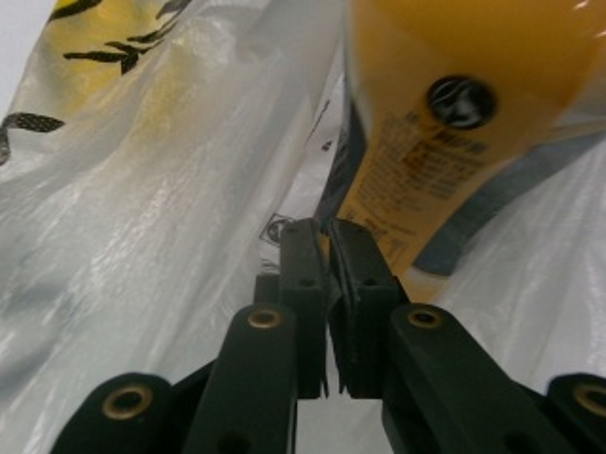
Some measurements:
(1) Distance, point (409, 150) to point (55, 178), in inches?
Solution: ~6.4 in
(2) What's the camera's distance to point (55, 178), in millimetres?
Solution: ~178 mm
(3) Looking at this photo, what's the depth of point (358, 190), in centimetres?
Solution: ~8.9 cm
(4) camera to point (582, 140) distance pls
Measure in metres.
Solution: ~0.074 m
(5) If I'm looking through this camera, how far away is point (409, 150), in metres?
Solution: ~0.082 m
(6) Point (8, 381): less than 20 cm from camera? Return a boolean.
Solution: true
